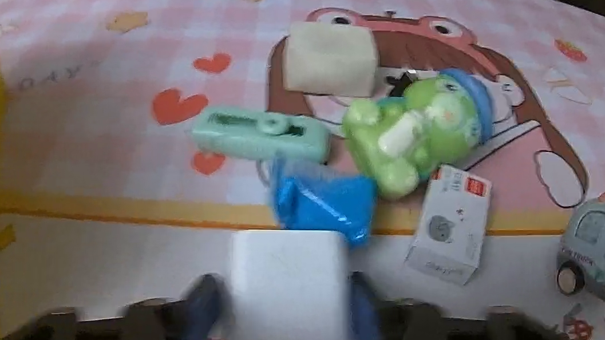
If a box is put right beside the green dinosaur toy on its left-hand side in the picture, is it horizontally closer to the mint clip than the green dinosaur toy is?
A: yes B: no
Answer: A
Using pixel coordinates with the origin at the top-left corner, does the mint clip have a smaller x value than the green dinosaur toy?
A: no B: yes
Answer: B
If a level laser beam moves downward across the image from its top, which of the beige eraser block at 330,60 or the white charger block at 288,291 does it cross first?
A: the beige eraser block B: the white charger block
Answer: A
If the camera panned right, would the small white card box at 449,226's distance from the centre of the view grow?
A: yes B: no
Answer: B
